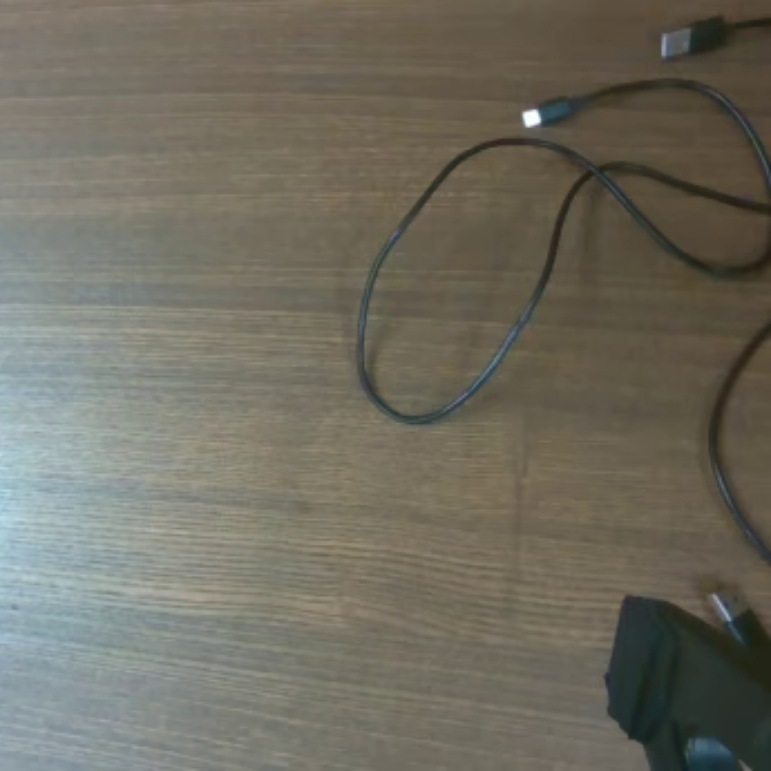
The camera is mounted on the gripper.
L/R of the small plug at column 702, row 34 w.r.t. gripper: right
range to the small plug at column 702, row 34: 37.7 cm
